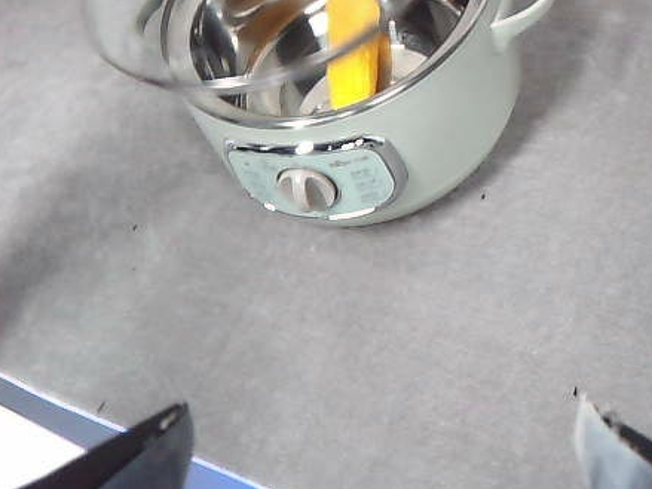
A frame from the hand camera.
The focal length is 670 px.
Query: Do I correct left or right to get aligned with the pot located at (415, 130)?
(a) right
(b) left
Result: (a)
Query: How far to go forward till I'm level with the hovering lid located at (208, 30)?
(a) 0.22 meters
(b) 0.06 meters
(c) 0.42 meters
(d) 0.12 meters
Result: (c)
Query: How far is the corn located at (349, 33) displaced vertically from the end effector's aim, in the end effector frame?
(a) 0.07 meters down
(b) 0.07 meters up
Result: (b)
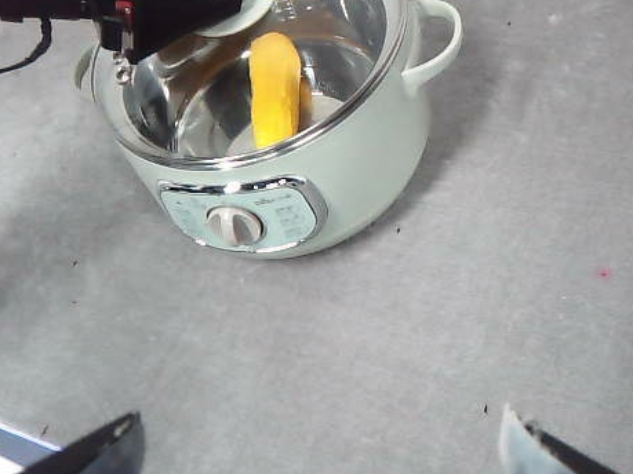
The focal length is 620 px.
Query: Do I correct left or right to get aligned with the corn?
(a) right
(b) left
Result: (b)
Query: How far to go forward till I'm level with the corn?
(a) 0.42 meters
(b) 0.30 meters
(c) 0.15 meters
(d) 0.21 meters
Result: (a)
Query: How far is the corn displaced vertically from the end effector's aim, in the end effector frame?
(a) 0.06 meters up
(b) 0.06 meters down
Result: (a)
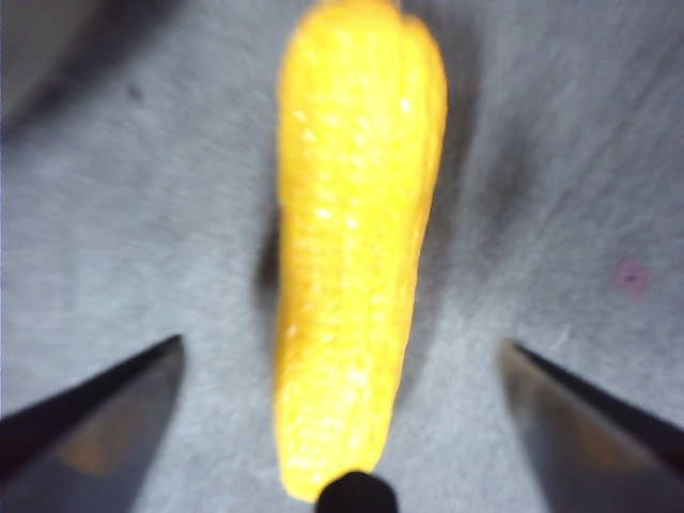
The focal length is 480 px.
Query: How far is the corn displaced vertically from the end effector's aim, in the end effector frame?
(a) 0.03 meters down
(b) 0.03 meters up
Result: (b)
